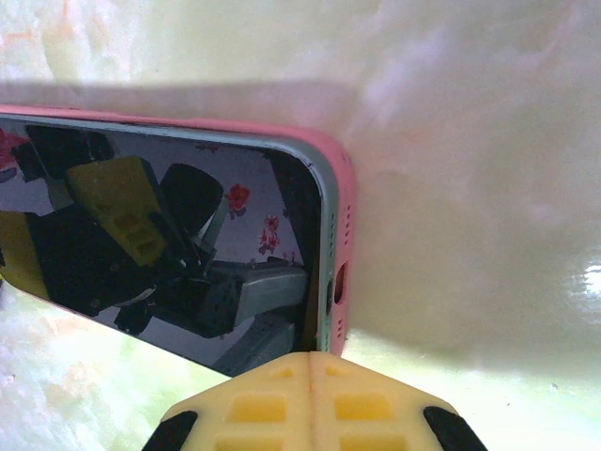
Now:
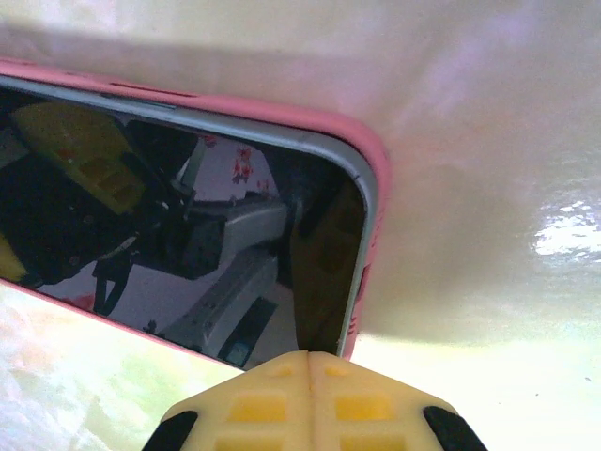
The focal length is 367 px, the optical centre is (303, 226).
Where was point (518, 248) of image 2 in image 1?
[462, 247]
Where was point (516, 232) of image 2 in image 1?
[460, 231]
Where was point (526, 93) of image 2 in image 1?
[448, 104]
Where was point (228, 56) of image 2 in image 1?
[211, 88]
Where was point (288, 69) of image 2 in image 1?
[257, 95]
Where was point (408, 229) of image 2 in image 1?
[365, 232]
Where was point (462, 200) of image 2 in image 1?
[408, 202]
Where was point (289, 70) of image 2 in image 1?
[258, 97]
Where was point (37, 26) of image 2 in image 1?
[75, 75]
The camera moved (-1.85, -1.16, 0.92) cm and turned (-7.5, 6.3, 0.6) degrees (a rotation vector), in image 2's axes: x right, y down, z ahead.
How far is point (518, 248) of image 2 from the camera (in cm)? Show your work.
In image 1: (462, 247)
Lens distortion: small
Corrected for the turn = (462, 247) rotated by (7.5, -6.3, -0.6) degrees = (416, 198)
Shift in x = 416 − 518 = -102 px
Pixels from centre = 416 − 303 = 113 px
Depth = (focal length × move right − pixels from centre × move ahead) ÷ shift = (367 × (-1.85) − 113 × 0.92) ÷ (-102) = (-678.95 − 103.96) ÷ (-102) = -782.91 ÷ (-102) = 7.7 cm
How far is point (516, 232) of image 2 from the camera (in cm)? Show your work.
In image 1: (460, 231)
Lens distortion: small
Corrected for the turn = (460, 231) rotated by (7.5, -6.3, -0.6) degrees = (415, 182)
Shift in x = 415 − 516 = -101 px
Pixels from centre = 415 − 303 = 112 px
Depth = (focal length × move right − pixels from centre × move ahead) ÷ shift = (367 × (-1.85) − 112 × 0.92) ÷ (-101) = (-678.95 − 103.04) ÷ (-101) = -781.99 ÷ (-101) = 7.7 cm
